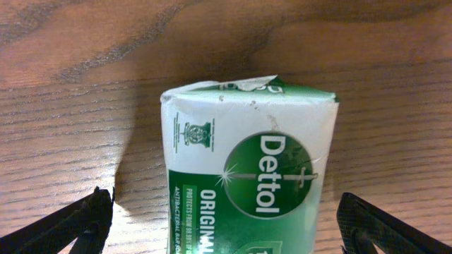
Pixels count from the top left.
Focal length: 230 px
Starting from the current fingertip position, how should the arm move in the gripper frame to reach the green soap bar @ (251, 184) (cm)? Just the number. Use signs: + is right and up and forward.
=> [0.9, 2.6, -1.6]
